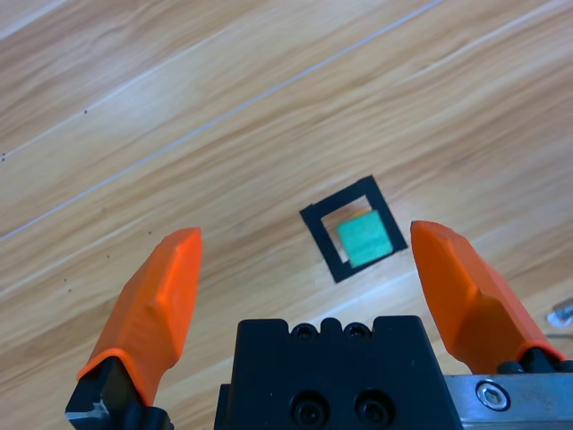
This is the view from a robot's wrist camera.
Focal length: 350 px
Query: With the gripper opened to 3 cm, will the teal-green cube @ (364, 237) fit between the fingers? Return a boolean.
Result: false
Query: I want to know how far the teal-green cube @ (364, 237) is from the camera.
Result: ~39.9 cm
